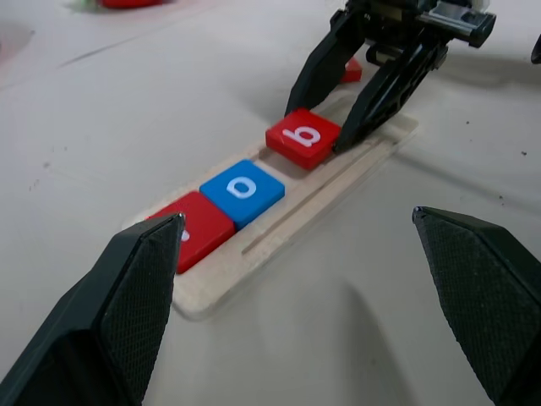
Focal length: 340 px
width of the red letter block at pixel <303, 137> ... 3.4 centimetres
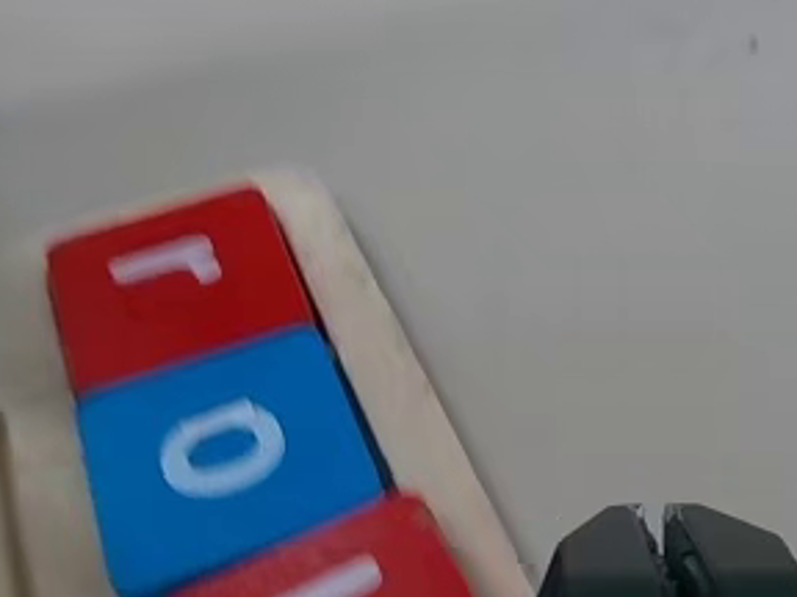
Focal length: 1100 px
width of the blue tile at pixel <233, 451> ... 3.2 centimetres
